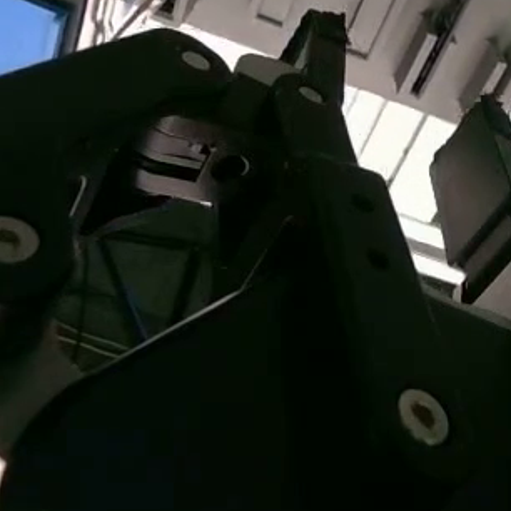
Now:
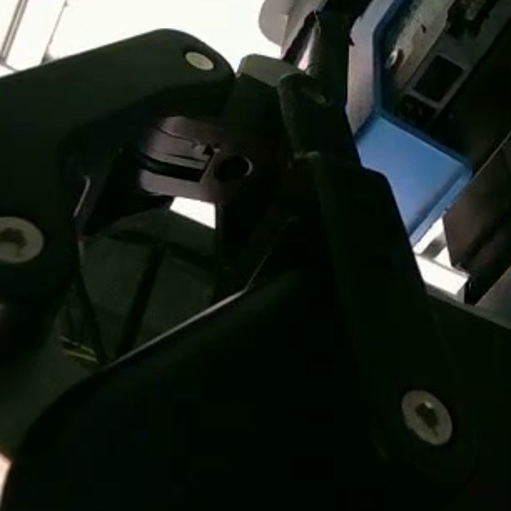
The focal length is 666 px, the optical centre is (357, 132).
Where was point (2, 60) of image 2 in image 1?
out of view
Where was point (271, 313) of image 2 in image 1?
on the gripper
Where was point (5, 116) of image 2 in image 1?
on the gripper
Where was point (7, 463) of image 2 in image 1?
on the gripper
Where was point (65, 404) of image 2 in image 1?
on the gripper
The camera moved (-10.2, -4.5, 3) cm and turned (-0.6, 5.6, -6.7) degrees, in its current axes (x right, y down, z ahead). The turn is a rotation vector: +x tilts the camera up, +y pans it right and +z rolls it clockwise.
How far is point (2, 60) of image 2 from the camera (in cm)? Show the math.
Same point in image 1: out of view, so can't triangulate
Estimated depth: about 27.9 cm
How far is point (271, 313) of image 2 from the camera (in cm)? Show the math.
Same point in image 1: it moves with the camera, so can't triangulate
Estimated depth: about 7.7 cm
